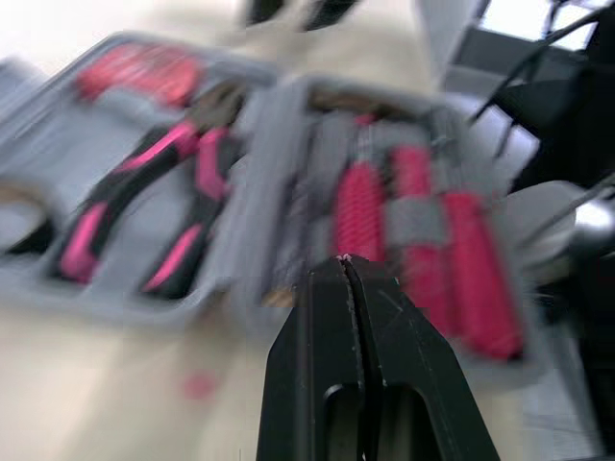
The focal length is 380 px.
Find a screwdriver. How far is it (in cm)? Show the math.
Pixel: (359, 191)
Edges: (338, 188), (381, 188)
Size in pixels = 381 - 338 = 43 px
Real size ≈ 2.2 cm
Depth = focal length · real size / size in pixels = 380 · 2.2 / 43 = 19.4 cm
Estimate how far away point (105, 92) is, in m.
0.197
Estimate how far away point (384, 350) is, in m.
0.061
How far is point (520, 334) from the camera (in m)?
0.145
